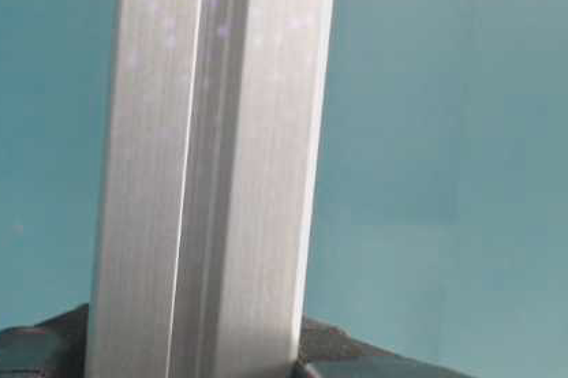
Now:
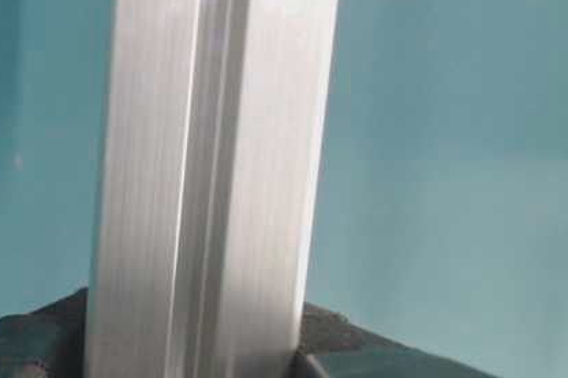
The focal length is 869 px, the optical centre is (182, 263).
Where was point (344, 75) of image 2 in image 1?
hidden
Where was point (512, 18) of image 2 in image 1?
[381, 166]
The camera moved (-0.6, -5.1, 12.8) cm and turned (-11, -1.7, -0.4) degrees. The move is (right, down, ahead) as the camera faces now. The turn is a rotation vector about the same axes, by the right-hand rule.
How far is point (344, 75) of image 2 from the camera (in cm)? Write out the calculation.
In image 1: hidden, so can't triangulate
Estimated depth ≈ 37.6 cm
